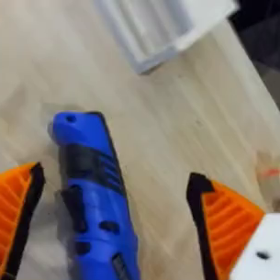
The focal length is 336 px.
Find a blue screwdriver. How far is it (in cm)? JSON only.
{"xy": [87, 151], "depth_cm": 24.5}
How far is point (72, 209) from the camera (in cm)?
24.0
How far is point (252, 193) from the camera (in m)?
0.398
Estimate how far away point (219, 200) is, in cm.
17.9
